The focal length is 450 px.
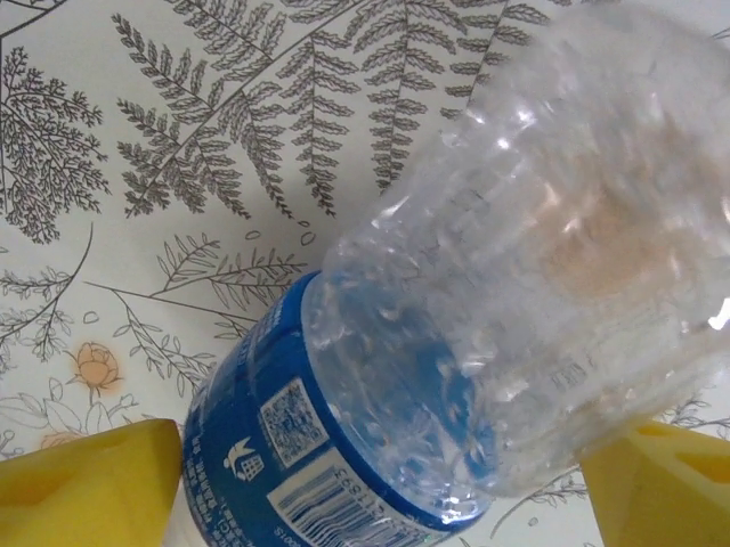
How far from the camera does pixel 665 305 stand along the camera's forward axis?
0.110m

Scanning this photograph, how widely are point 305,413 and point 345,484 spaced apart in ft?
0.045

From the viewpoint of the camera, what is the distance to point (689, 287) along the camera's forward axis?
0.364 feet

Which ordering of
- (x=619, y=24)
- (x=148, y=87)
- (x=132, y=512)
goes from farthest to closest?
(x=148, y=87) → (x=619, y=24) → (x=132, y=512)

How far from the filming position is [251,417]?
79 mm

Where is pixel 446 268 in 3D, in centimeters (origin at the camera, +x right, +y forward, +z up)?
(2.0, 11.4, 0.2)

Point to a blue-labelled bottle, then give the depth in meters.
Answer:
(456, 285), 0.114 meters

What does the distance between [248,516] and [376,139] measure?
0.295ft

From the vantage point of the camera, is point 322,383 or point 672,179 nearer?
point 322,383

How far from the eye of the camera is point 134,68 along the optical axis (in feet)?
0.394

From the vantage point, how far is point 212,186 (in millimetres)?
128

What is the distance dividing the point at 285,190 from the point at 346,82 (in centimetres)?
3.3

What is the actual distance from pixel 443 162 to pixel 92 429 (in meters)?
0.168

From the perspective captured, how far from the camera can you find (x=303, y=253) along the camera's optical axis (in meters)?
0.130

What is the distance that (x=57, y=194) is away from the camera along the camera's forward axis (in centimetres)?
13.9

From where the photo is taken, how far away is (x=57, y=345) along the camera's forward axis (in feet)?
0.530

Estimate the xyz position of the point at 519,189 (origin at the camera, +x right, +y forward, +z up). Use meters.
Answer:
(0.038, 0.111, 0.021)

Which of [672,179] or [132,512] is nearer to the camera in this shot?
[132,512]
